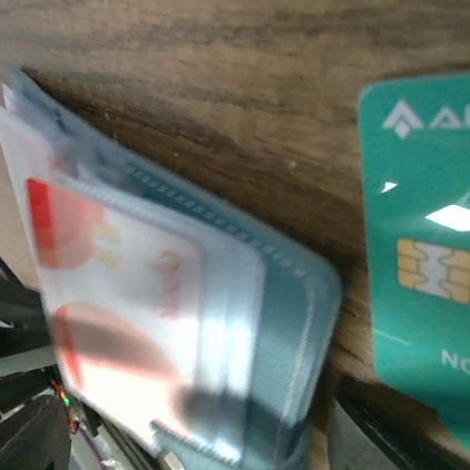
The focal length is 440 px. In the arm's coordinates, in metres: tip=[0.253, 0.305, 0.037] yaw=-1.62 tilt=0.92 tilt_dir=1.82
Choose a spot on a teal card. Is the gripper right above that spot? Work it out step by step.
Teal card: pixel (456, 146)
Going straight down, the gripper lands at: (227, 401)
Offset right in the picture ≈ 0.021 m
Offset up in the picture ≈ 0.064 m
Picture right, in the arm's axes = (cos(yaw), sin(yaw)) = (cos(-1.62), sin(-1.62)) = (-0.049, -0.999)
Picture up, in the arm's axes = (-sin(yaw), cos(yaw)) = (0.999, -0.049)
Move = offset right · picture right + offset up · picture up = 0.021 · (-0.049, -0.999) + 0.064 · (0.999, -0.049) = (0.063, -0.024) m
New position = tip + move = (0.253, 0.305) + (0.063, -0.024) = (0.316, 0.281) m
Distance to move = √(0.063² + (-0.024)²) = 0.067 m
Lined up (within 0.02 m)? 0.067 ≥ 0.02, so no
